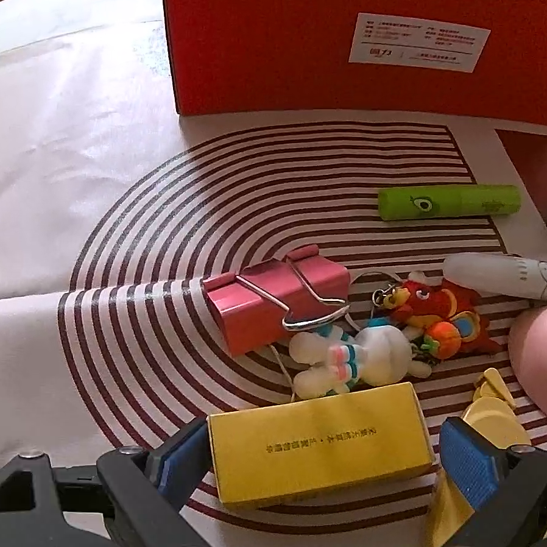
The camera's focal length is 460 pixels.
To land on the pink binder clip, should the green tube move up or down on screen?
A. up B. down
B
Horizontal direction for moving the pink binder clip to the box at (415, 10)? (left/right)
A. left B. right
B
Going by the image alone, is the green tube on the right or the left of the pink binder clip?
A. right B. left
A
